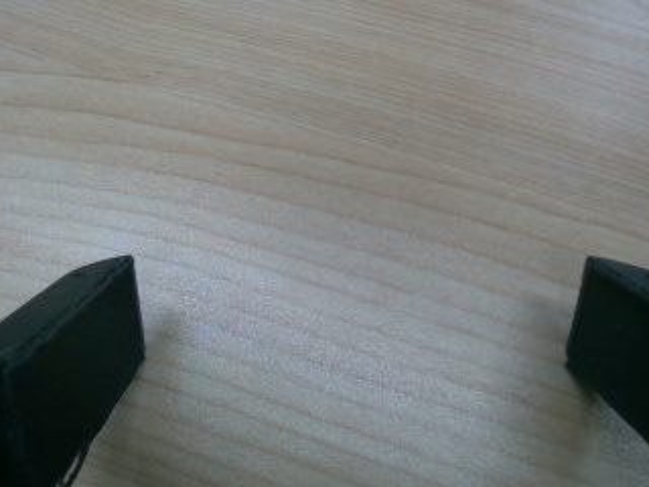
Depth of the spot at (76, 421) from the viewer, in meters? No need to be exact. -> Close to 0.06 meters.
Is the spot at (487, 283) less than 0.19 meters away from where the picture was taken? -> Yes
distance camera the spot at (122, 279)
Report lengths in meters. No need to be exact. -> Maybe 0.08 meters.
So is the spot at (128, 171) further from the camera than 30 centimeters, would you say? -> No
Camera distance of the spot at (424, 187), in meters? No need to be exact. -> Roughly 0.12 meters.
